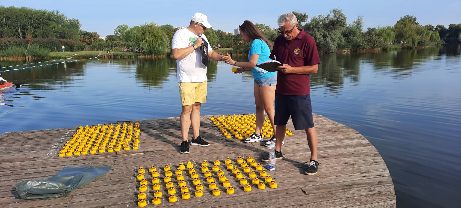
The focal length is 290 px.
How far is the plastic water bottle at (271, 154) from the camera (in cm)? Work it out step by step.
Opposite edges: (274, 141), (269, 170)
Physical span ≈ 39.3 cm
Apparent span = √((274 − 269)² + (170 − 141)²) = 29 px
Depth = focal length × physical span / apparent span = 290 × 39.3 / 29 = 393.0 cm
